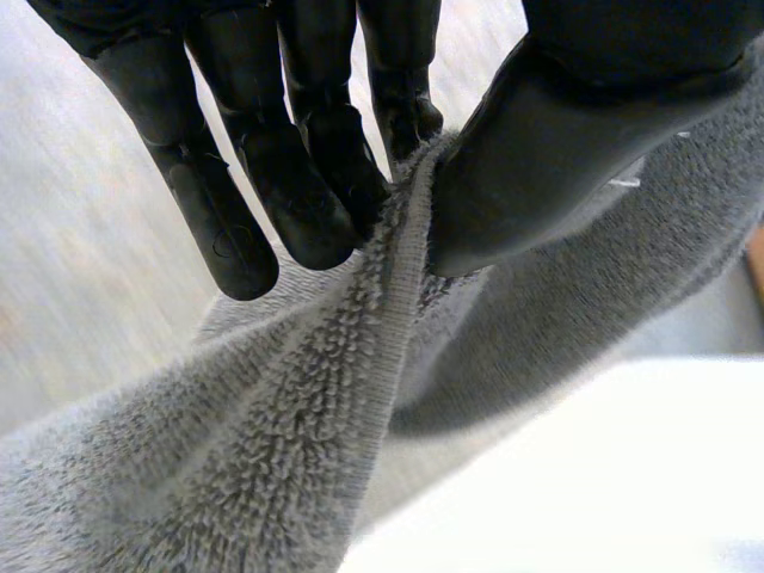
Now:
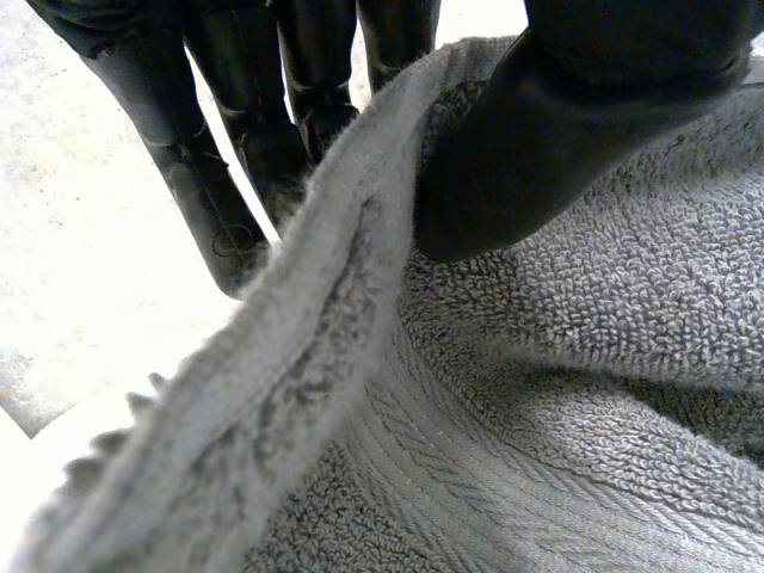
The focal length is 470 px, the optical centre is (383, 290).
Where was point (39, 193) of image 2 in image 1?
out of view
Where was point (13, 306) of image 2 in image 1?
out of view
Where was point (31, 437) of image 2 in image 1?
out of view
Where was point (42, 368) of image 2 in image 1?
out of view
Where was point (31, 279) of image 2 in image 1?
out of view
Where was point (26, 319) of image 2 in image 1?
out of view
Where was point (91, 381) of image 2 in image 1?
out of view
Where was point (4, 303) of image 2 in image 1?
out of view
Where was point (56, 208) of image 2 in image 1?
out of view
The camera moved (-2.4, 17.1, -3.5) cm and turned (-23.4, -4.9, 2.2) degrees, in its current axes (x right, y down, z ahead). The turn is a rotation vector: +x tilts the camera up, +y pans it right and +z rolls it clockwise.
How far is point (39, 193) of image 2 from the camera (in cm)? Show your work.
Same point in image 1: out of view, so can't triangulate
Depth by eye ≈ 53.1 cm
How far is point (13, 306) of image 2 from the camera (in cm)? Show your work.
Same point in image 1: out of view, so can't triangulate
Depth by eye ≈ 54.3 cm
